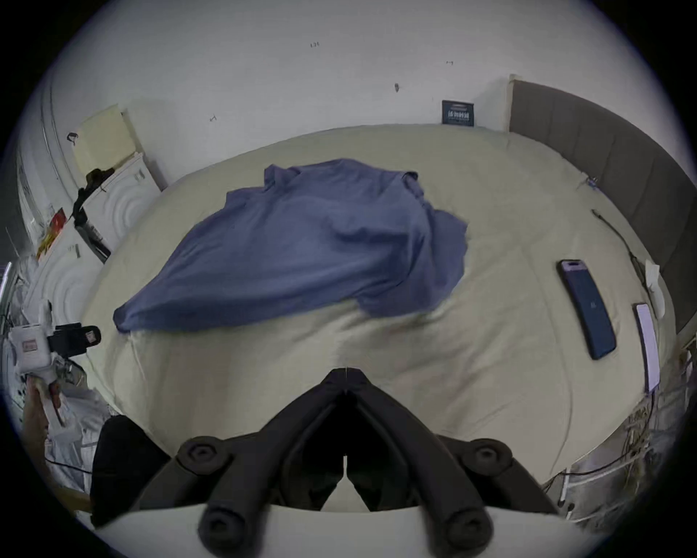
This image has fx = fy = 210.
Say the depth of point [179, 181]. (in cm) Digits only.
89.3
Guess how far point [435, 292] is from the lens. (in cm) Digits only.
20.1
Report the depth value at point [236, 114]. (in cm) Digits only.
75.1
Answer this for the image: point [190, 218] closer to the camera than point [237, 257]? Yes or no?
No.
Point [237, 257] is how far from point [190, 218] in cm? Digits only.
34.9
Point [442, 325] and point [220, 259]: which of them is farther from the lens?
point [220, 259]
